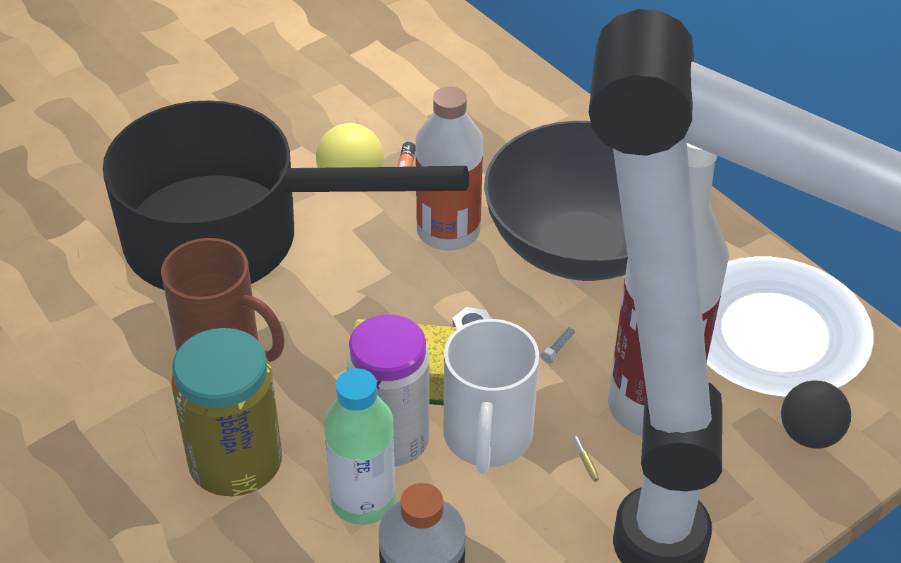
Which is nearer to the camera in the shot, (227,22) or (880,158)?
(880,158)

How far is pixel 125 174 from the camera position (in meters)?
1.347

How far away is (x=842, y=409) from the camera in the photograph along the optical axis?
116.0 cm

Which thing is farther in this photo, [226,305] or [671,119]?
[226,305]

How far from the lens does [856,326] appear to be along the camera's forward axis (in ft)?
4.178

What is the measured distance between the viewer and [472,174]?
1295mm

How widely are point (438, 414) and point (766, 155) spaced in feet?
1.591

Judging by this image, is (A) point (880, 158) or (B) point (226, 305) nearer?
(A) point (880, 158)

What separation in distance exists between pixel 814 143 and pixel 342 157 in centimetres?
63.4

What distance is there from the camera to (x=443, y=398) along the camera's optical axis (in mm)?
1214

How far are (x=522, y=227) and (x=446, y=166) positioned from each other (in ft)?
0.449

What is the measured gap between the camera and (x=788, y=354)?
1.261m

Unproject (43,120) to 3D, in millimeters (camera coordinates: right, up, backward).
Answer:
(-425, 168, -1481)

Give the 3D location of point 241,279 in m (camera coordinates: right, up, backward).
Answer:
(-0.172, 0.001, -1.170)

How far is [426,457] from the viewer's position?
1183 mm

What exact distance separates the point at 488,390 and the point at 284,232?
0.315 m

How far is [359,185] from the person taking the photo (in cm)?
126.9

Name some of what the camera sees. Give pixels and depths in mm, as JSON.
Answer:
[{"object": "jar", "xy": [397, 377], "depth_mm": 1092}, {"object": "ball", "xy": [816, 414], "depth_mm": 1155}]
